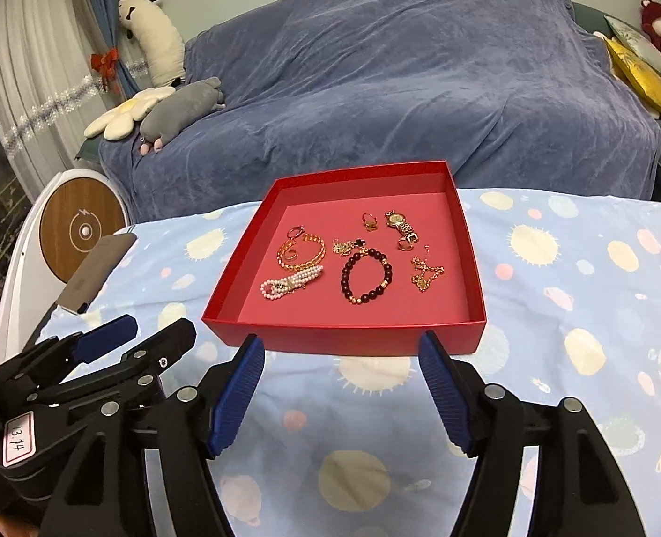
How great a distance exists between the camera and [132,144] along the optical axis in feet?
3.17

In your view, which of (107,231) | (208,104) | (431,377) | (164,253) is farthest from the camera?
(208,104)

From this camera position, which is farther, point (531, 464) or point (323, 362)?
point (323, 362)

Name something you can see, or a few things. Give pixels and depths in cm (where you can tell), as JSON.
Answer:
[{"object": "red shallow box", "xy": [339, 340], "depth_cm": 22.0}, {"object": "gold chain bangle", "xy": [302, 251]}, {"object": "thin gold chain", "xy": [426, 274]}, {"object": "gold watch", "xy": [401, 228], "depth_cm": 31.9}, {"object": "grey phone-like slab", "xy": [98, 271], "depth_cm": 42.8}, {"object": "dark bead bracelet", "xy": [367, 278]}]

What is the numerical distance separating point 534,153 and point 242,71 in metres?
1.30

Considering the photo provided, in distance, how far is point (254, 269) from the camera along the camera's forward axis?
0.34m

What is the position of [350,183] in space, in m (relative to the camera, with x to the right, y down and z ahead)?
(0.026, -0.116, 0.380)

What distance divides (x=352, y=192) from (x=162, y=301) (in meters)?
0.30

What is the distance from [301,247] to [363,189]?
11.9cm

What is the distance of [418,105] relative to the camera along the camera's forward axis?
66.2 centimetres

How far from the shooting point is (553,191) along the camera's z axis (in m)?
0.62

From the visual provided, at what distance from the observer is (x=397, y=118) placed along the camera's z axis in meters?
0.68

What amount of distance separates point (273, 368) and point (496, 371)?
195mm

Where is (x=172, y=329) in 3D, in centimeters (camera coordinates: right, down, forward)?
(-8.4, 3.3, 13.4)

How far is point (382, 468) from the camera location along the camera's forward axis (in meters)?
0.17

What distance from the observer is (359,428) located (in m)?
0.20

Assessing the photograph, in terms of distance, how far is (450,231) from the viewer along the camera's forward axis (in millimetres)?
310

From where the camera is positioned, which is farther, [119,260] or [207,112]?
[207,112]
